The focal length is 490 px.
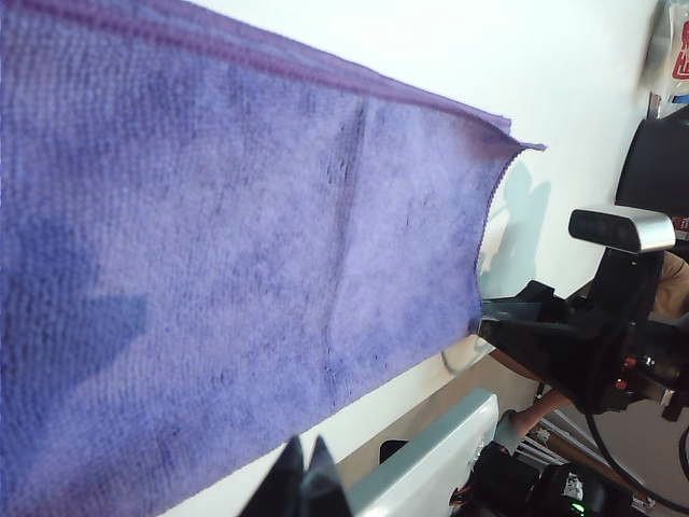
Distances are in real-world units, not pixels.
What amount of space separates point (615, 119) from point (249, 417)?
1.887ft

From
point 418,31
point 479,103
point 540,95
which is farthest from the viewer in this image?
point 540,95

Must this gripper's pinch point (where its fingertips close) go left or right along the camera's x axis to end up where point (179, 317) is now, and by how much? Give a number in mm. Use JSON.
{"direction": "left", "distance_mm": 44}

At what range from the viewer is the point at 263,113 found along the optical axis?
0.492 feet

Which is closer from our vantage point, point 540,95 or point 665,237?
point 665,237

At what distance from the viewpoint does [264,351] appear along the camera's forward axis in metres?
0.186

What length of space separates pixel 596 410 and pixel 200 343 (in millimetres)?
254

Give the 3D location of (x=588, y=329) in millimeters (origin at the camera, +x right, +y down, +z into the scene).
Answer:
(147, 43, 307)

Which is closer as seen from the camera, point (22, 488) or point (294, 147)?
point (22, 488)

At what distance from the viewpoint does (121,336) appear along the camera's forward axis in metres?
0.133

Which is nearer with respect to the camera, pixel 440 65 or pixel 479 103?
pixel 440 65

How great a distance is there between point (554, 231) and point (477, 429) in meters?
0.224

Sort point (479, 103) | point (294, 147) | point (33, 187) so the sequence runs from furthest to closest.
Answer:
point (479, 103), point (294, 147), point (33, 187)

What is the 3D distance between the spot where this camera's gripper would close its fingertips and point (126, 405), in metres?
0.069

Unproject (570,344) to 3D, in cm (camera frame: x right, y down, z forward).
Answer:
(13.8, 5.4, 31.4)

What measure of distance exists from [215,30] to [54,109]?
4.7cm

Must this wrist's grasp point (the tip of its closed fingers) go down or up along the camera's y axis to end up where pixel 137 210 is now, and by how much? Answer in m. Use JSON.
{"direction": "up", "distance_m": 0.051}

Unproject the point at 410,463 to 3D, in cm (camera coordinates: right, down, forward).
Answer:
(4.7, 16.9, 40.6)

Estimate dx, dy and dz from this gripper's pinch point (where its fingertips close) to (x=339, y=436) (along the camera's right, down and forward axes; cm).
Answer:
(0.1, 6.1, 17.9)

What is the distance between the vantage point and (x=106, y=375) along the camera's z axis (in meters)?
0.130

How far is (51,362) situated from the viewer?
0.382 ft

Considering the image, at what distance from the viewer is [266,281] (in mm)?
177

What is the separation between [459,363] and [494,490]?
189 mm

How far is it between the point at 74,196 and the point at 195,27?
0.052 meters

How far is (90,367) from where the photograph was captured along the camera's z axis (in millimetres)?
126

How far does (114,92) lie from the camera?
0.114 meters

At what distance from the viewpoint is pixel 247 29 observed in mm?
139
